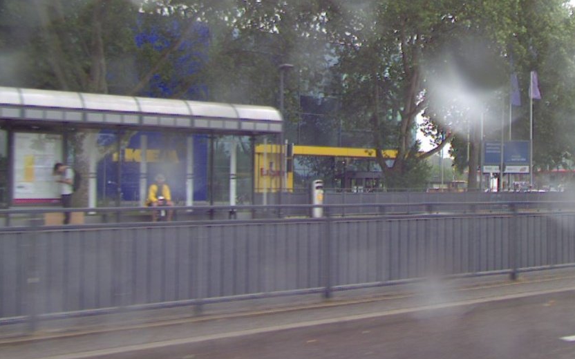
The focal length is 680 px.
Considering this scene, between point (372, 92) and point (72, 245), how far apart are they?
35982mm

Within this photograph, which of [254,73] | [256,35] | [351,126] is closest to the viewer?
[254,73]

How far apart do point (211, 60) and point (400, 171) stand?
514 inches

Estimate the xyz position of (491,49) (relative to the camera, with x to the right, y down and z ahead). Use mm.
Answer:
(10382, -6370, 33939)

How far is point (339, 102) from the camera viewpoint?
137ft

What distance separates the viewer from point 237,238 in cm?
652

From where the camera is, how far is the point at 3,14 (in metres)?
44.1

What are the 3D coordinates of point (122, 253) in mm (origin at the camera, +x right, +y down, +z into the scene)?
(-1391, 596, 5877)

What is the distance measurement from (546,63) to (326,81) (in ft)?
51.9

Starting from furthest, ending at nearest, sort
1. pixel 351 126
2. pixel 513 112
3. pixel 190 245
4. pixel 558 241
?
pixel 513 112 > pixel 351 126 > pixel 558 241 > pixel 190 245

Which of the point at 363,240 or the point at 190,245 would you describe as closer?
the point at 190,245

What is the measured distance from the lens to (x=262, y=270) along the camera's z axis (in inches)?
260

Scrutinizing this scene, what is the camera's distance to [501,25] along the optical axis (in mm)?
34718

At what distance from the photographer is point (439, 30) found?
3675 centimetres

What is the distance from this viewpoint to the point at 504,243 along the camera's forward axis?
8444mm

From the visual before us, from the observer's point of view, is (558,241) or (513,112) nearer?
(558,241)

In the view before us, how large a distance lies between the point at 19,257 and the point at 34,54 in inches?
916

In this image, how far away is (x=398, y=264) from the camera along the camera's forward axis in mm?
7498

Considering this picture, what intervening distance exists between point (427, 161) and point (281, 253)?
34442mm

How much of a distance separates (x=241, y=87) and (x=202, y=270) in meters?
31.8

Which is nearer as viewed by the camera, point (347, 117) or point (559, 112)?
point (347, 117)

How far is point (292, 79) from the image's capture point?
109 ft

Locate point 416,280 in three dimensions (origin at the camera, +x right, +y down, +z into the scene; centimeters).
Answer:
(147, 111, 769)
